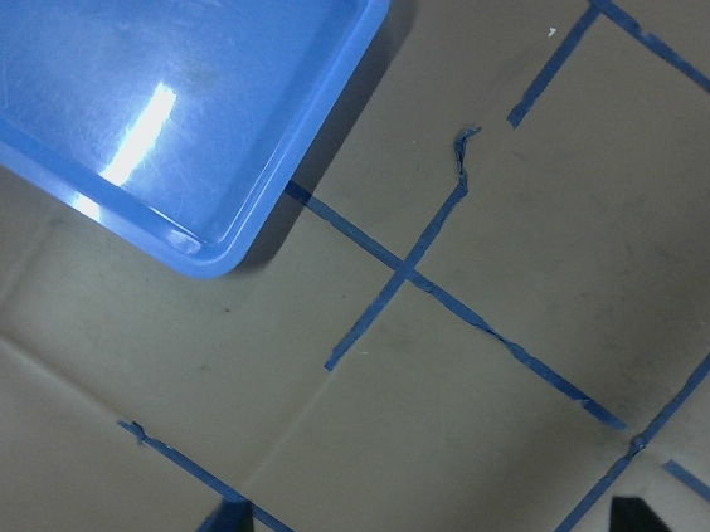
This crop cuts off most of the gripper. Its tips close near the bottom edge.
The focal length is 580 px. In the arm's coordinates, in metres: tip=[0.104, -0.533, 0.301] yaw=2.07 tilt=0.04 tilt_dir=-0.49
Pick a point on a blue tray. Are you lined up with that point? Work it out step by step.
Blue tray: at (165, 116)
Where the gripper would land: (413, 331)
Offset right in the picture ≈ -0.186 m
Offset up in the picture ≈ 0.170 m
Picture right, in the arm's axes = (cos(yaw), sin(yaw)) = (cos(2.07), sin(2.07)) = (-0.479, 0.878)
Picture up, in the arm's axes = (-sin(yaw), cos(yaw)) = (-0.878, -0.479)
Move = offset right × picture right + offset up × picture up = -0.186 × (-0.479, 0.878) + 0.170 × (-0.878, -0.479) = (-0.060, -0.245) m
Target = tip + move = (0.104, -0.533) + (-0.060, -0.245) = (0.044, -0.778) m
Length of the move = √((-0.060)² + (-0.245)²) = 0.252 m
Lined up (within 0.02 m)? 0.252 ≥ 0.02, so no
